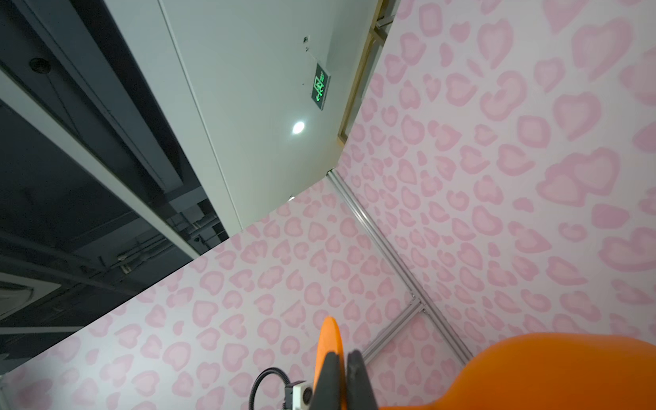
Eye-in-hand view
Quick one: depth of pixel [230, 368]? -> 762 mm.
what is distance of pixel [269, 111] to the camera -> 2325 mm.
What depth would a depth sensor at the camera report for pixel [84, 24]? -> 1604 mm.
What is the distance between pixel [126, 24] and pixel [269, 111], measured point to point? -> 1097 mm.
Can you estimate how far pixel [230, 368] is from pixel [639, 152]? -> 961 mm.
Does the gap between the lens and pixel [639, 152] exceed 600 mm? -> No.
